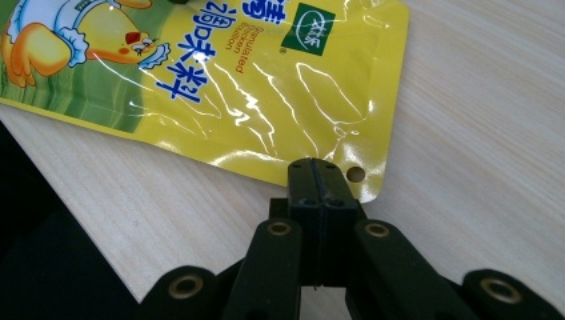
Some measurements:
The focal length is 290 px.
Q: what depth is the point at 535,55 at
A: 141mm
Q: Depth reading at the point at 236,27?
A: 134mm
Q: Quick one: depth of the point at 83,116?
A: 129mm
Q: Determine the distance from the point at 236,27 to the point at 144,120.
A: 59mm
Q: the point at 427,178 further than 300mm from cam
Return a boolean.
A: false
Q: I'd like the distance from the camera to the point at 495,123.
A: 129mm
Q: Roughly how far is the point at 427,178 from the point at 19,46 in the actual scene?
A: 193mm
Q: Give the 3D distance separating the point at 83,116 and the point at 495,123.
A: 185mm
